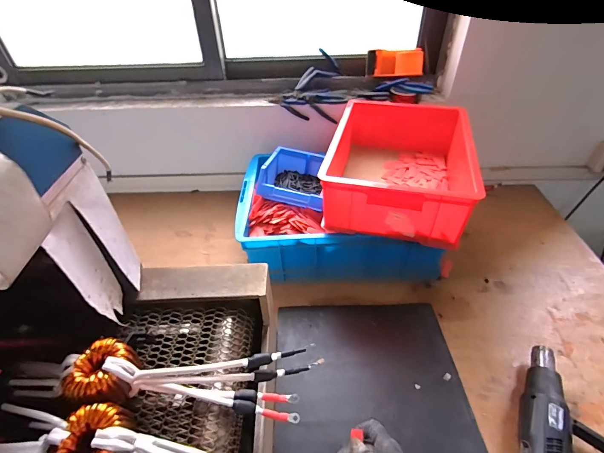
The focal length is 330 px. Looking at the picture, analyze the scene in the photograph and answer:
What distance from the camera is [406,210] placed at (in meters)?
0.647

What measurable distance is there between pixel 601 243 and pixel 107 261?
1.327m

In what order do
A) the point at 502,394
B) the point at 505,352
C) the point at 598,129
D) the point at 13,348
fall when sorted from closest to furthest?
the point at 13,348, the point at 502,394, the point at 505,352, the point at 598,129

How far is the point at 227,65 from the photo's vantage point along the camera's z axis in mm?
973

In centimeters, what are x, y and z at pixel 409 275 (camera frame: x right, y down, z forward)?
(25.8, 11.7, 78.9)

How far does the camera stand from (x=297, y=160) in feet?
3.010

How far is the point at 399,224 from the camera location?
2.221 ft

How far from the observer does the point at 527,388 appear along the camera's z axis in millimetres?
586

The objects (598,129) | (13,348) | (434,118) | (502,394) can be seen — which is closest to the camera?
(13,348)

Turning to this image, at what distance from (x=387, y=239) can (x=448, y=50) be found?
575mm

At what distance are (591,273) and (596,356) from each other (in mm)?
234

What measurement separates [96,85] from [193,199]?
1.406 ft

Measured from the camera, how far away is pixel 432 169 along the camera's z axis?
86.3 centimetres

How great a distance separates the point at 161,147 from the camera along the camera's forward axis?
104.1 cm

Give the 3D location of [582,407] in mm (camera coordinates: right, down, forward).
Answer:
(508, 328, 598)

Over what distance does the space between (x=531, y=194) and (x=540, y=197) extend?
0.088 feet

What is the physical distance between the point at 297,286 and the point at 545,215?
0.774 meters

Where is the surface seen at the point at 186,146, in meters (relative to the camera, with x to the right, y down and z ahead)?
(-0.366, -0.254, 1.050)

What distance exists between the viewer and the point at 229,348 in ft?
1.651

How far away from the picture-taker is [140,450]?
1.189 ft

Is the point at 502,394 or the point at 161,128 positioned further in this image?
the point at 161,128

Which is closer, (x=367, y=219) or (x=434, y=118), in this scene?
(x=367, y=219)

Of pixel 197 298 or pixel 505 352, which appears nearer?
pixel 197 298
